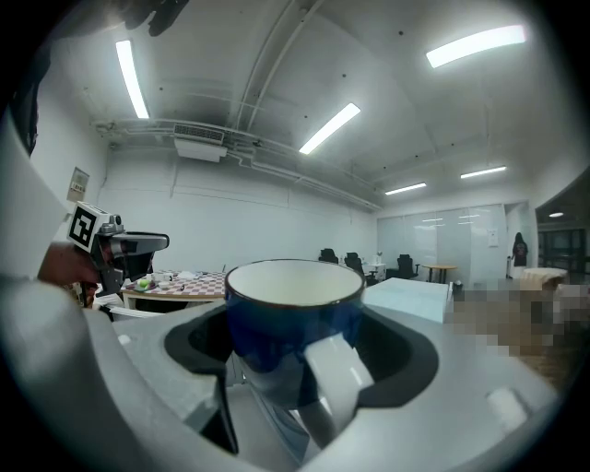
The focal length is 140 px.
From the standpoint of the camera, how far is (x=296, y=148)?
95.45 inches

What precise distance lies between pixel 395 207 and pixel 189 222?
655.7cm

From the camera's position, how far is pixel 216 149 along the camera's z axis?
2.17 m

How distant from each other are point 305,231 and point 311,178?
1.44 meters

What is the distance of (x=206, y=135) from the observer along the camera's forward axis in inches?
73.97

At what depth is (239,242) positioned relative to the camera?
2.99m

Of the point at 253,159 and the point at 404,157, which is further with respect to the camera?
the point at 404,157

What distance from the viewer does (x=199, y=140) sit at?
193.9 cm

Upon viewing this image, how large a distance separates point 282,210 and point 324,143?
2.09m

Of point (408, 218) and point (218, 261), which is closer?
point (218, 261)

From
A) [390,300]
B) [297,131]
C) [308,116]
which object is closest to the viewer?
[390,300]

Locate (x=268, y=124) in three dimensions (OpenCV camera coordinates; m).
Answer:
(-0.585, -2.397, 2.544)

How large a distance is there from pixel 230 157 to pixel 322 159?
212.1cm

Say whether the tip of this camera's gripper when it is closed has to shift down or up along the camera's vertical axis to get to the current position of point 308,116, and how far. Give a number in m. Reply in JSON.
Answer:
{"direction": "up", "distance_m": 2.463}

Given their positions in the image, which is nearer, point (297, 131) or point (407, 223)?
point (297, 131)

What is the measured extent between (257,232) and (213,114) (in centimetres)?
268.2

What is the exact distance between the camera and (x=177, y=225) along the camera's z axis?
2.35 meters

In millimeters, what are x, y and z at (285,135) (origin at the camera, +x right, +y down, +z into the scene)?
(-248, -2384, 2939)

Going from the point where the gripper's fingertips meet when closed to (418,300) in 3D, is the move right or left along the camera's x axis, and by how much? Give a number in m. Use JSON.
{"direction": "right", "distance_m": 1.120}

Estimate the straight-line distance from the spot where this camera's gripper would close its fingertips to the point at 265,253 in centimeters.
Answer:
328.9

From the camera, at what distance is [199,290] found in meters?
1.12

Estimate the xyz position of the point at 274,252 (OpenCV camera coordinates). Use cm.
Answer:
(-52.8, 42.9, 339.4)

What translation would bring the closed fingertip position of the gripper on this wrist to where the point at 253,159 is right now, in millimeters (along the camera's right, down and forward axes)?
(-854, -1588, 2444)

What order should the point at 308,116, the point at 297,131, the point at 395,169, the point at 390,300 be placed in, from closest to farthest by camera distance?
the point at 390,300
the point at 308,116
the point at 297,131
the point at 395,169

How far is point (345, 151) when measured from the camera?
347.2cm

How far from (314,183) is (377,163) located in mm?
2301

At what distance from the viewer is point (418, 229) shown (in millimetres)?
3942
